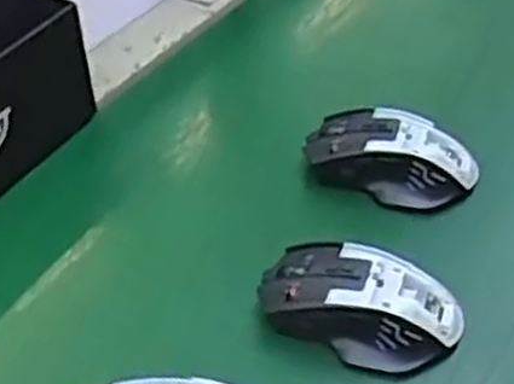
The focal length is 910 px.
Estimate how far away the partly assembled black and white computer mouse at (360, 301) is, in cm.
52.1
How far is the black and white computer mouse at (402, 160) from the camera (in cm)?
61.5
